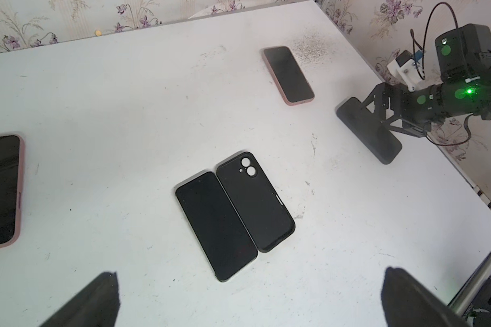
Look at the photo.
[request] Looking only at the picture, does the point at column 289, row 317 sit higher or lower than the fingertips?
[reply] Lower
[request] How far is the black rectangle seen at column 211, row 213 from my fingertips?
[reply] 13.4in
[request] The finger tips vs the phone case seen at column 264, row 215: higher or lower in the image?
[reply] Lower
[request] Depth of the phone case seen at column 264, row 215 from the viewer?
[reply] 17.5in
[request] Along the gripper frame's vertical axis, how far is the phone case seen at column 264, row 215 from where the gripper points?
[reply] Down by 9.0in
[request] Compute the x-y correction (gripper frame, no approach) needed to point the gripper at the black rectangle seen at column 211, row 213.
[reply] Left by 2.6in; down by 8.3in
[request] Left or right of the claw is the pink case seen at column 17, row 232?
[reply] Left
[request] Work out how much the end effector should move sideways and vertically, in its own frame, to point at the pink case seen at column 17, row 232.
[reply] Left by 11.9in; down by 7.0in
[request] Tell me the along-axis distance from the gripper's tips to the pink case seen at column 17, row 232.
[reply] 7.6in
